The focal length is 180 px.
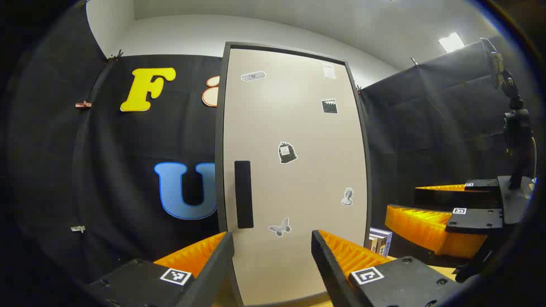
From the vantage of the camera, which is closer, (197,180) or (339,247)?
(339,247)

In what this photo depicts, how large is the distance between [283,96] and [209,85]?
0.710 metres

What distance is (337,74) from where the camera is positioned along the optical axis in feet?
1.595

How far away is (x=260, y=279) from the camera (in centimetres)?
32.2

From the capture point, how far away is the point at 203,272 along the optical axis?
0.259ft

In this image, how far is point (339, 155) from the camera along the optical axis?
428 millimetres

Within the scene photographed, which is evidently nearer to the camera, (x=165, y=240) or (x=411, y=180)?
(x=165, y=240)

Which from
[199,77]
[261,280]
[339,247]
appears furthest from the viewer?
[199,77]

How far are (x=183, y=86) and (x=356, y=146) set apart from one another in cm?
94.9

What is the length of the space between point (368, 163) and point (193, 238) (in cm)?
84.3

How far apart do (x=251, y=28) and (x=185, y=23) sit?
591mm

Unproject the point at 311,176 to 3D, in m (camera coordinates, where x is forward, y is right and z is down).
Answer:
(0.400, 0.089, 0.061)

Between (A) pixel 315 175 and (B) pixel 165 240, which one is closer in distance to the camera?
(A) pixel 315 175

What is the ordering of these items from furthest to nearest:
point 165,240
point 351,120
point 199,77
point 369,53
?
point 369,53 > point 199,77 > point 165,240 > point 351,120

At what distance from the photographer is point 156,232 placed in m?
0.667

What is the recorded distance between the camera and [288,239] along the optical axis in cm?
36.0

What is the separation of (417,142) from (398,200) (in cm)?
51.7

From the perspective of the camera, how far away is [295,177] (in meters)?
0.390

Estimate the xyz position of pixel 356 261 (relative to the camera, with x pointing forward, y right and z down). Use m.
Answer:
(0.086, 0.054, 0.080)

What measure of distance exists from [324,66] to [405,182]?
1147 millimetres

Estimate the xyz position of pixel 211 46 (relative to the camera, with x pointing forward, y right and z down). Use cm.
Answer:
(100.6, -43.6, -86.6)

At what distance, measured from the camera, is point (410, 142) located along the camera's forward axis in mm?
1038

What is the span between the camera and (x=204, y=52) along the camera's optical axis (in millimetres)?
974
